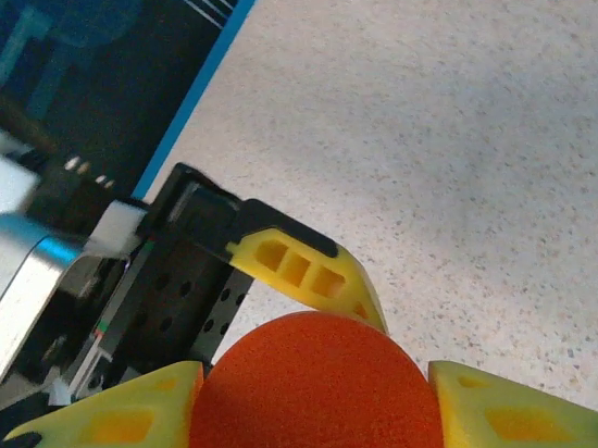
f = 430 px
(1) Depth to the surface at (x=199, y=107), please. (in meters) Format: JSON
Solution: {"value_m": 0.677}
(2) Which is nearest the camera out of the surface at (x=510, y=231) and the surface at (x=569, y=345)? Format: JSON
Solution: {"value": "surface at (x=569, y=345)"}
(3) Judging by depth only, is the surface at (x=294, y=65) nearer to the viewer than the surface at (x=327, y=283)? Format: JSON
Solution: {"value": false}
